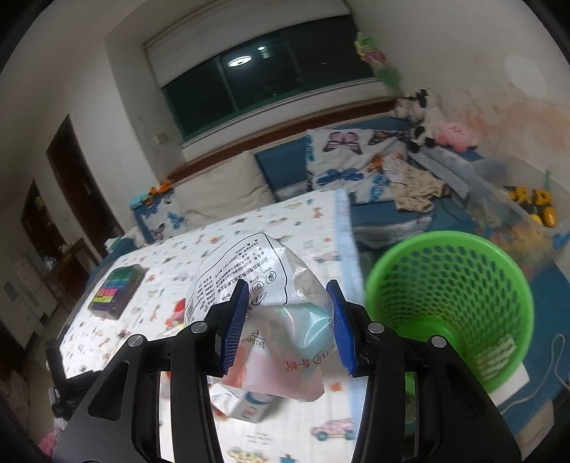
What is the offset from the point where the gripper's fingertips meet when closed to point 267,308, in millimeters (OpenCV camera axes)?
(-13, 13, 2)

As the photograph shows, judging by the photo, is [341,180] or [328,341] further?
[341,180]

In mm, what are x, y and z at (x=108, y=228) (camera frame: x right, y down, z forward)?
(-2497, -22, 2335)

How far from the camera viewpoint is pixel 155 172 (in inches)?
60.99

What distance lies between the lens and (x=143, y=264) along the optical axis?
2.161ft

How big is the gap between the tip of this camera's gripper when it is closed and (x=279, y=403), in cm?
18.1

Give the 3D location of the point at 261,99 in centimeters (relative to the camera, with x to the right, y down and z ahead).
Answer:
(-23.9, -123.7, 181.3)

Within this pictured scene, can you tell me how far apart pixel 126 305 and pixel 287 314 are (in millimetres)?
611

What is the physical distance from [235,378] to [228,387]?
3.41 inches

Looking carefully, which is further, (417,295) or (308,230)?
(308,230)

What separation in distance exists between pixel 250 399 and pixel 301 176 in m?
1.227

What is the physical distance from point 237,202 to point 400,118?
43.87 inches

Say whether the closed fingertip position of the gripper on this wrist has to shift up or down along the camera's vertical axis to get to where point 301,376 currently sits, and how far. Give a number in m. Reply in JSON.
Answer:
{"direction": "down", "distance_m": 0.051}

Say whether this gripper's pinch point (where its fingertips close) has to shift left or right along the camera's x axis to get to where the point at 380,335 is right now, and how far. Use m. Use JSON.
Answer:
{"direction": "right", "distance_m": 0.032}

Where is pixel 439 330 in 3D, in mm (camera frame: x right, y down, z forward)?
(337, 222, 359)

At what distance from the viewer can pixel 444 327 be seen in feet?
1.173

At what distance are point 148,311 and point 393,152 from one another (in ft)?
4.152

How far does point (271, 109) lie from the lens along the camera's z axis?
5.737 feet

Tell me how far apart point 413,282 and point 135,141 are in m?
1.963

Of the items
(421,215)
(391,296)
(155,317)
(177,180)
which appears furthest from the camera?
(177,180)

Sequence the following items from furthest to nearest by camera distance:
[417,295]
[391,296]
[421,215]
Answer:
[421,215]
[417,295]
[391,296]

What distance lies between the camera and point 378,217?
920 mm

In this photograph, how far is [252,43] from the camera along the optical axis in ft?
4.910

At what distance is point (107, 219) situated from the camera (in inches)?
91.63

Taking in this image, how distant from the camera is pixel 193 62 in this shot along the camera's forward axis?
5.130 feet

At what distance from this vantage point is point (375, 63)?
3.317 feet

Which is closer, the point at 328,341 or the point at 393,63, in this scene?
the point at 328,341
